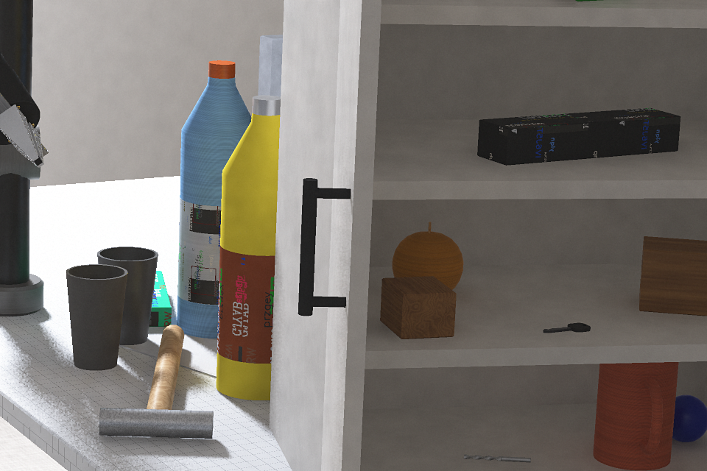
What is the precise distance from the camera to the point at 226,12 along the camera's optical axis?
21.105 ft

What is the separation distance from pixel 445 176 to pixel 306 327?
211 mm

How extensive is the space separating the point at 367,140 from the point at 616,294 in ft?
1.877

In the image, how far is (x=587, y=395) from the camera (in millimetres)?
2159

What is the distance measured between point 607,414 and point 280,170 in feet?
1.282

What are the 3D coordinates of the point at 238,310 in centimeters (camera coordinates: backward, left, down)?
(-215.3, 11.9, 7.7)

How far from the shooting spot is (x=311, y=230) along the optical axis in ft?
5.075

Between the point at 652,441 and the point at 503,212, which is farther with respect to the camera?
the point at 503,212

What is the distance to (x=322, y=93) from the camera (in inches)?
71.64

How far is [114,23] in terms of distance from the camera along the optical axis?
601.5 centimetres

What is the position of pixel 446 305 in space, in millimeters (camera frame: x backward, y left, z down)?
(-1835, -82, 62)

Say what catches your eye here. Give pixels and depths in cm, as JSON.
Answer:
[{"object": "hammer", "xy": [160, 402], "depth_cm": 207.0}]

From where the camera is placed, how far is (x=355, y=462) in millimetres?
1567

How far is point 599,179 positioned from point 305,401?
1.119 feet

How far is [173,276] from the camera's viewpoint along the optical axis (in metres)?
2.652

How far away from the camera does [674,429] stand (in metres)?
2.035

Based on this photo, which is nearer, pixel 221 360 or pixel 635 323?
pixel 635 323

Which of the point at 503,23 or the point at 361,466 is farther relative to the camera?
the point at 361,466
